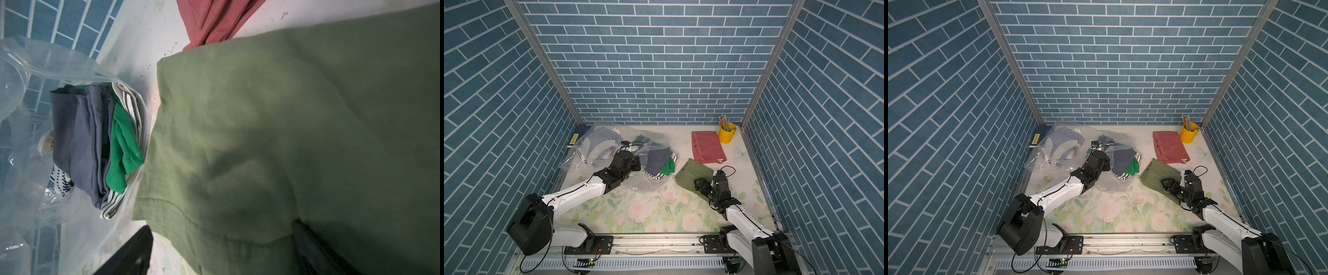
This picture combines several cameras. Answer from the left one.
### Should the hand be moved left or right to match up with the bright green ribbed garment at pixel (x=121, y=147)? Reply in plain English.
From what I can see, left.

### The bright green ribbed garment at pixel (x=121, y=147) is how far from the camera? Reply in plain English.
Looks like 9.0in.

